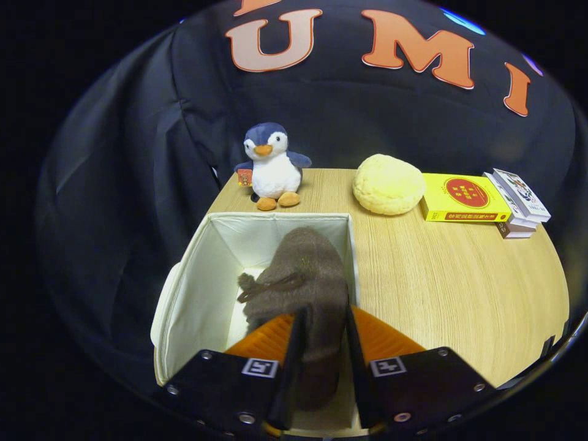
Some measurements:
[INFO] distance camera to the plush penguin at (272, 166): 43.2 centimeters.
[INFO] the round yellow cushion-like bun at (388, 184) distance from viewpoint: 36.3 centimeters.
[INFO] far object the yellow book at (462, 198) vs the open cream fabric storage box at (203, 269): The yellow book.
